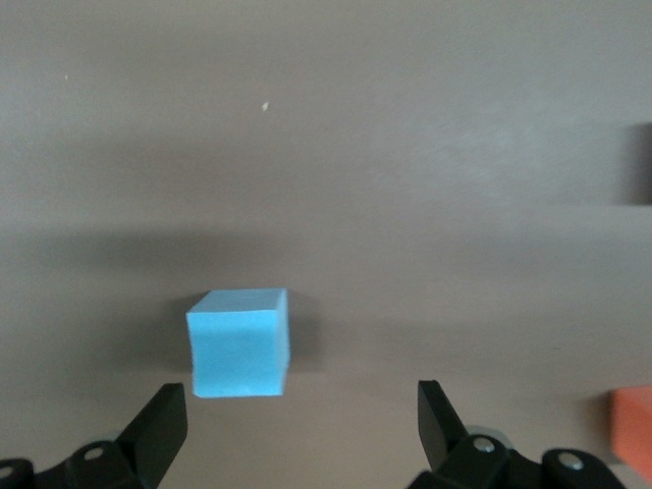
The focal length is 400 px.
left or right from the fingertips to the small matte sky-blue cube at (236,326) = left
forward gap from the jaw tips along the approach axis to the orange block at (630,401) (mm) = 138
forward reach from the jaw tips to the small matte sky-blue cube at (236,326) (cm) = 7.0
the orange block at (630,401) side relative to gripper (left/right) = right
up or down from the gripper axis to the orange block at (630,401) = down
